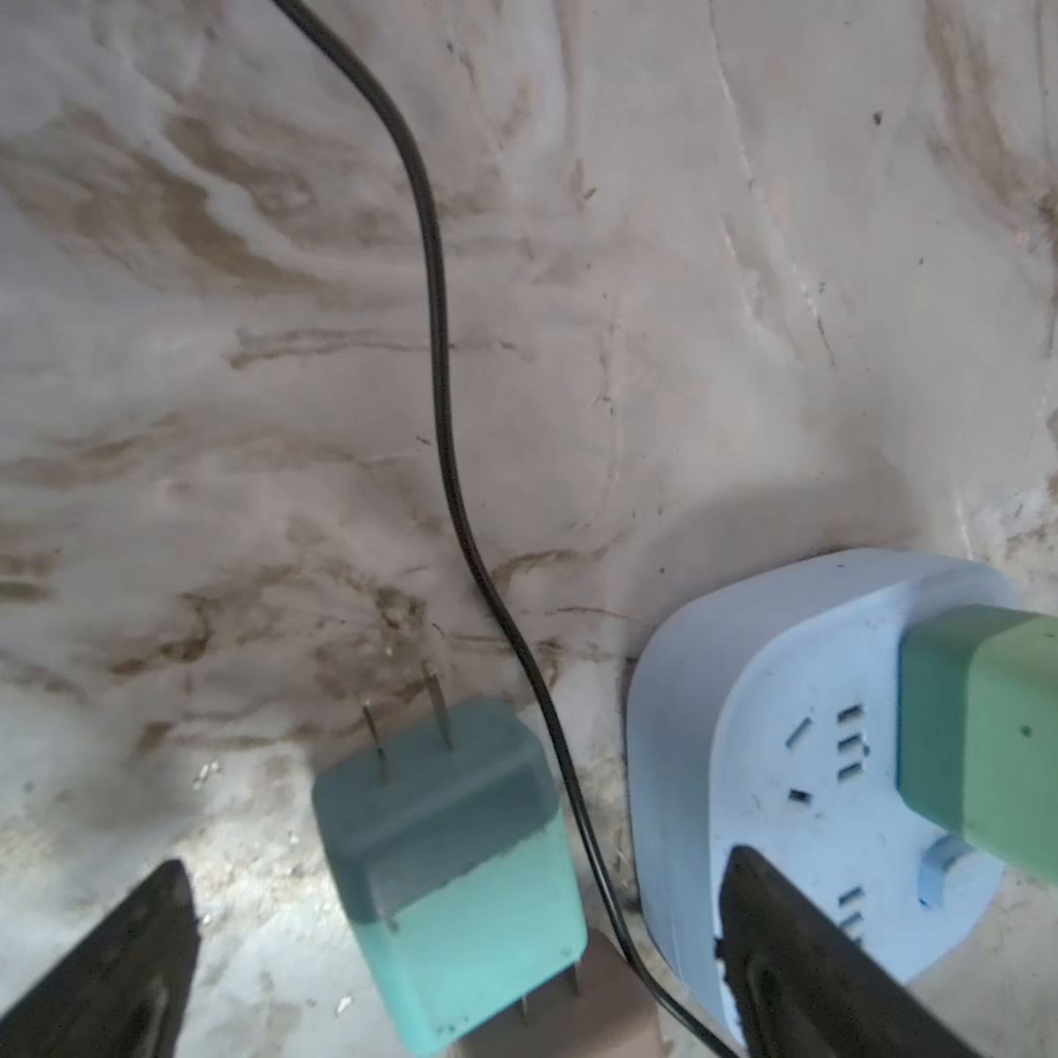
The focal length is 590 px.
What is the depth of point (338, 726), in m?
0.12
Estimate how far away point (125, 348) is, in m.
0.10
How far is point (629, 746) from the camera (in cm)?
13.6
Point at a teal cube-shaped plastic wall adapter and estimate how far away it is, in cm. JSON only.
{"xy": [437, 809], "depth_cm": 9.8}
